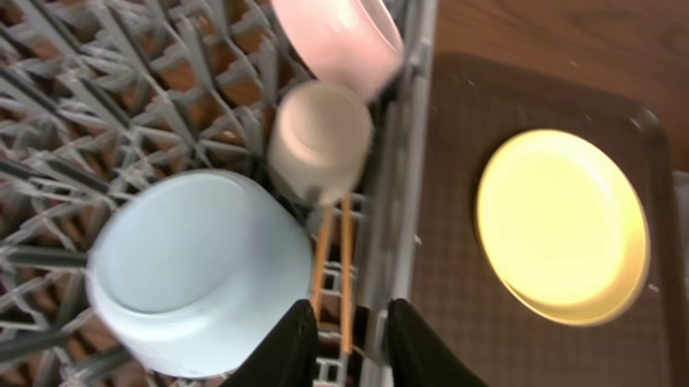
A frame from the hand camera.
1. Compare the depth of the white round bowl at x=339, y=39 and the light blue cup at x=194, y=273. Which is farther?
The white round bowl.
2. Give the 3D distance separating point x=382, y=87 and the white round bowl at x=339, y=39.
5.4 cm.
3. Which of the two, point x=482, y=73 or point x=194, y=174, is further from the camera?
Point x=482, y=73.
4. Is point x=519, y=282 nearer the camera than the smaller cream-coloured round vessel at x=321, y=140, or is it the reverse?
The smaller cream-coloured round vessel at x=321, y=140.
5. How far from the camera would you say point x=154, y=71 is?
30.1 cm.
